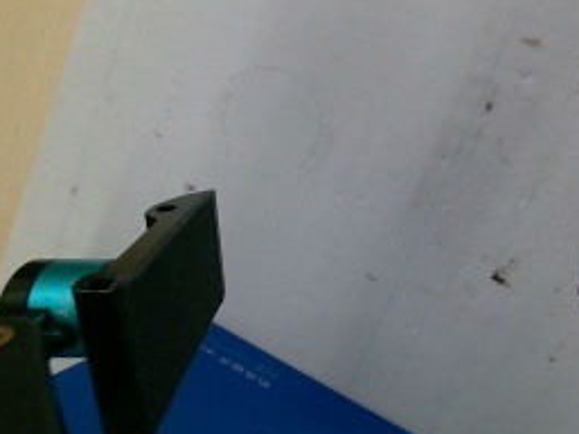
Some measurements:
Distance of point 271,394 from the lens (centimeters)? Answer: 21.6 centimeters.
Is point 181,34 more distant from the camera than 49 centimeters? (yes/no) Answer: No.
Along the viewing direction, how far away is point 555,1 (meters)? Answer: 0.189 meters.
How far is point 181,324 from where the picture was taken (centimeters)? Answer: 8.9 centimeters.
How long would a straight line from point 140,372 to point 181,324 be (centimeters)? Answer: 1.5 centimeters.
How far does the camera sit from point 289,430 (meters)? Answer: 0.198 meters.
